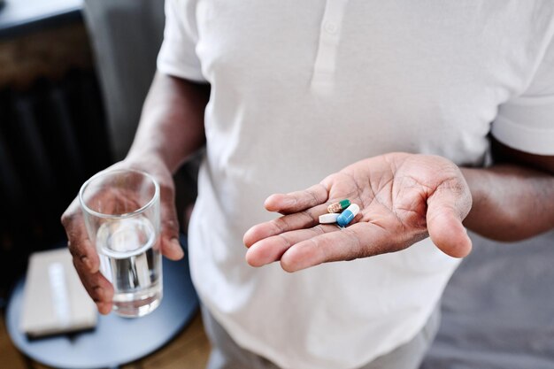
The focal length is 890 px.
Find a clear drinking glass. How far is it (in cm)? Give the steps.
Position in the image: (126, 235)
Edge pixels: (112, 170), (141, 315)
Apparent size = sqrt((141 - 112)**2 + (315 - 170)**2) = 148 px
Physical size ~ 13.0 cm
Depth = focal length * physical size / apparent size = 890 * 13.0 / 148 = 78.2 cm
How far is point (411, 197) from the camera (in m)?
0.707
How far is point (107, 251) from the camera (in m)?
0.773
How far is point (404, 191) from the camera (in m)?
0.717
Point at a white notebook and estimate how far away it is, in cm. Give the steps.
Position in the image: (55, 296)
Edge pixels: (46, 251), (62, 332)
Apparent size = sqrt((62 - 46)**2 + (332 - 251)**2) = 83 px
Physical size ~ 11.1 cm
Depth = focal length * physical size / apparent size = 890 * 11.1 / 83 = 119.0 cm
